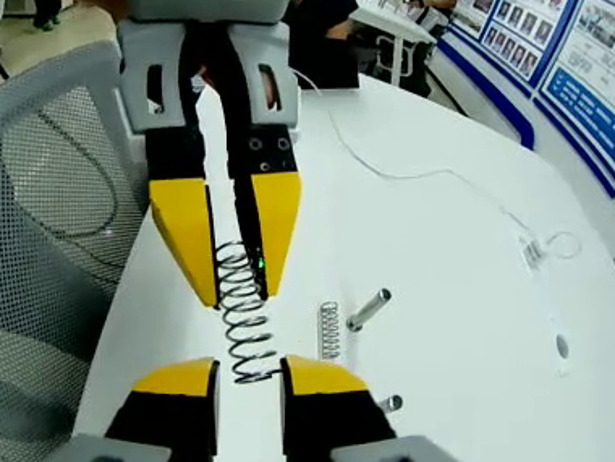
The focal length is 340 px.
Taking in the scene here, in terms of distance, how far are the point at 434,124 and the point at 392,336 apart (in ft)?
1.921

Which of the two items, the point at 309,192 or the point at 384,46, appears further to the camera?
the point at 384,46

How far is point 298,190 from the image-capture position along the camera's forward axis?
0.445 ft

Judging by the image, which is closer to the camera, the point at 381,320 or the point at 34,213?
the point at 34,213

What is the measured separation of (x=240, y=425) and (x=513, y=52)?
3.576 m

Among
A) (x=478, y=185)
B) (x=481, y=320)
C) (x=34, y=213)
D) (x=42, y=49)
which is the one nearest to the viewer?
(x=34, y=213)

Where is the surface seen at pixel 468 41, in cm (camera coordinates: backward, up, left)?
(-323.3, 211.4, -198.9)

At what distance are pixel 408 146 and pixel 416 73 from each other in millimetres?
2190

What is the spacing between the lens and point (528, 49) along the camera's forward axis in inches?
91.29

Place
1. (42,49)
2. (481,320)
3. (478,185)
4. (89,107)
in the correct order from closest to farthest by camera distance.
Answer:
(89,107) → (481,320) → (478,185) → (42,49)

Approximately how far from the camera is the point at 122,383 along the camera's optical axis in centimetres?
20.8

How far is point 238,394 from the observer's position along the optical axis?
23.8 cm

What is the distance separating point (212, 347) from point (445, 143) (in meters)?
0.638

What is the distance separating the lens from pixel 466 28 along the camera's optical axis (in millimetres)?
3259

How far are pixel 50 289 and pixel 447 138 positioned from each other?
0.767 meters

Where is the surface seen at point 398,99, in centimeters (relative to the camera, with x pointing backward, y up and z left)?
(-76.4, 30.9, -23.0)

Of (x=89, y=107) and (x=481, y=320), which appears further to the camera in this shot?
(x=481, y=320)

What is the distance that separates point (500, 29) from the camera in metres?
2.665

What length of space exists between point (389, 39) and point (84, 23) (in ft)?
8.803

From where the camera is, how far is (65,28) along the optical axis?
2.052 meters

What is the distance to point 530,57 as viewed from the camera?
2.308 meters

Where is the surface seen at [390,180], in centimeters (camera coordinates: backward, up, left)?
(-50.5, 7.4, -12.8)

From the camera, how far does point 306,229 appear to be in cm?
37.9
